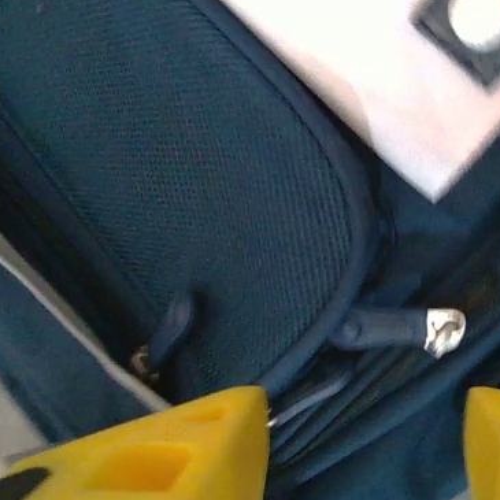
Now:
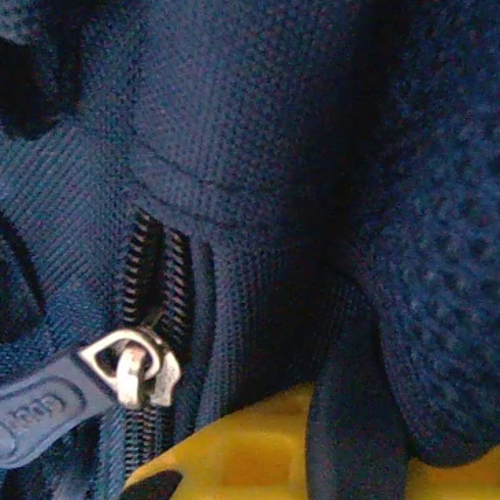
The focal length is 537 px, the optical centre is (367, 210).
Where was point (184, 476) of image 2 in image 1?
on the gripper
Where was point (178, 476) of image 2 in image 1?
on the gripper
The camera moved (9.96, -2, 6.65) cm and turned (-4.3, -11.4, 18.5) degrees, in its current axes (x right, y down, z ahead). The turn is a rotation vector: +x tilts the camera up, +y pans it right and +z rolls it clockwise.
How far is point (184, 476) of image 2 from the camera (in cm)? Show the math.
Same point in image 1: it moves with the camera, so can't triangulate
Estimated depth ≈ 6.2 cm
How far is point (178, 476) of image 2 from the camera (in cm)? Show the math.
Same point in image 1: it moves with the camera, so can't triangulate
Estimated depth ≈ 6.2 cm
